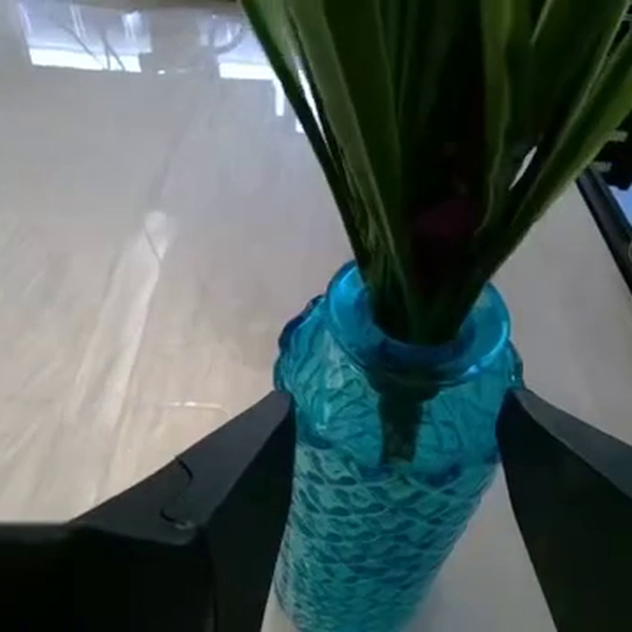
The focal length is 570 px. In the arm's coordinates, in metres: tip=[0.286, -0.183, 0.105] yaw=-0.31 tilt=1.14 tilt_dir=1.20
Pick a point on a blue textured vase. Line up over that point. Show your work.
Blue textured vase: at (390, 483)
Going straight down, the gripper lands at: (384, 421)
Gap right in the image ~ 0.003 m
Gap up in the image ~ -0.009 m
Image right, in the arm's axes = (cos(yaw), sin(yaw)) = (cos(-0.31), sin(-0.31)) = (0.952, -0.305)
Image up, in the arm's axes = (-sin(yaw), cos(yaw)) = (0.305, 0.952)
Move = gap right * image right + gap up * image up = 0.003 * (0.952, -0.305) + (-0.009) * (0.305, 0.952) = (0.000, -0.009) m
New position = tip + move = (0.286, -0.183) + (0.000, -0.009) = (0.286, -0.192) m
Length of the move = sqrt(0.000**2 + (-0.009)**2) = 0.009 m
Lined up to begin with (within 0.02 m)? 0.009 < 0.02, so yes
